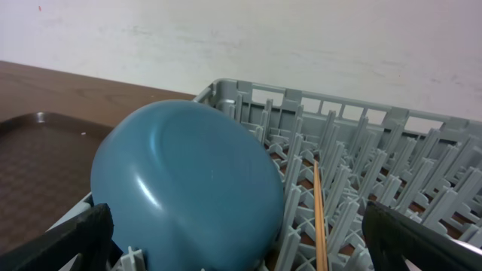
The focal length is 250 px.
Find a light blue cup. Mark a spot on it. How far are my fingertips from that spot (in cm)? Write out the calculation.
Where the fingertips would meet: pixel (238, 223), depth: about 9.5 cm
Light blue cup: pixel (184, 178), depth: about 19.4 cm
Ahead = object depth - fingertip depth = 19.4 - 9.5 = 9.9 cm
Right of the fingertips: about -4.2 cm
Down from the fingertips: about 0.0 cm
Distance = sqrt(ahead^2 + right^2 + down^2) = sqrt(9.9^2 + (-4.2)^2 + 0.0^2) = 10.8 cm
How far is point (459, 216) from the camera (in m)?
0.339
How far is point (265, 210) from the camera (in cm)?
21.7
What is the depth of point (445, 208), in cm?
26.1
